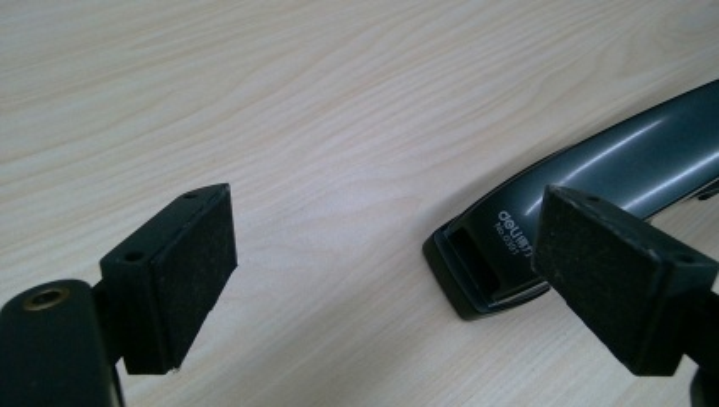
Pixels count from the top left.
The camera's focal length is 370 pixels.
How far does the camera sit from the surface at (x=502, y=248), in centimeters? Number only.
15.8
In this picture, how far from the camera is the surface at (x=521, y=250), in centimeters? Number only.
15.5
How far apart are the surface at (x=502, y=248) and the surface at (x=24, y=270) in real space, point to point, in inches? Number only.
8.5
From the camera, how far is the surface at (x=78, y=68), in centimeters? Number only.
22.5
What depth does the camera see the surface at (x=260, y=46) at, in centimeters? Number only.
25.0
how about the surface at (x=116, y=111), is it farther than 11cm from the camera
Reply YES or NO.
YES
